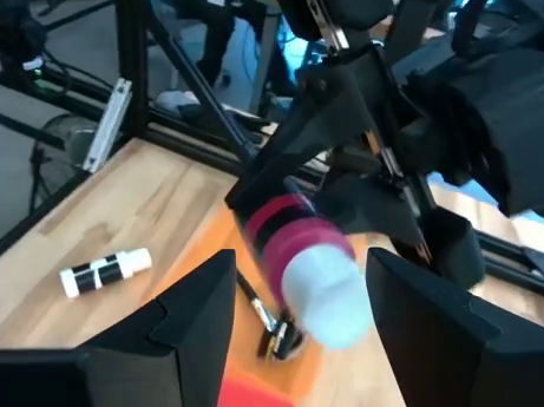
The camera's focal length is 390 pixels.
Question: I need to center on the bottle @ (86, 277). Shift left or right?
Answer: left

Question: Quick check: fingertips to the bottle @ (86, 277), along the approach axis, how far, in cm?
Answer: Approx. 28.3 cm.

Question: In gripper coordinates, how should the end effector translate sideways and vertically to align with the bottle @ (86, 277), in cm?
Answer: 22.3 cm to the left; 17.6 cm down.

